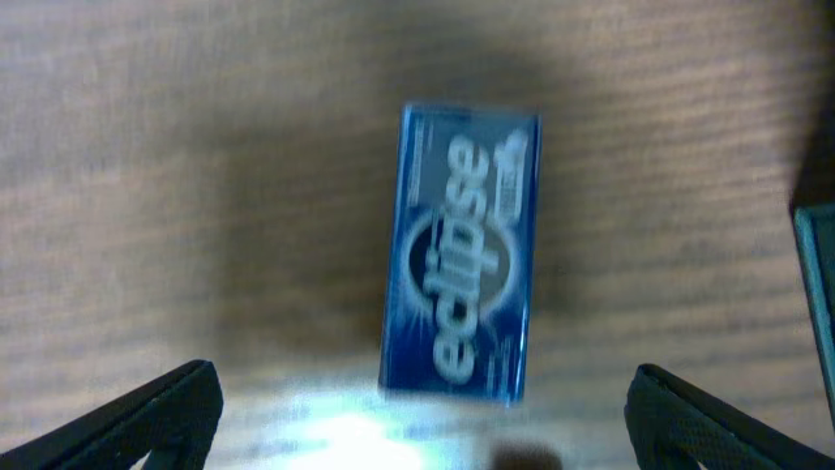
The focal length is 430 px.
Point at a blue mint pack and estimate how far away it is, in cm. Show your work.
Location: (467, 165)
Edges: (450, 394), (474, 110)
Span in pixels = √((474 − 450)² + (394 − 110)²) = 285 px
Physical span ≈ 7.5 cm
Depth = focal length × physical span ÷ span in pixels = 430 × 7.5 ÷ 285 = 11.3 cm
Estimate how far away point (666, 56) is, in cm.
13.9
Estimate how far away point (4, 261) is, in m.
0.131
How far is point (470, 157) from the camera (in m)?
0.112
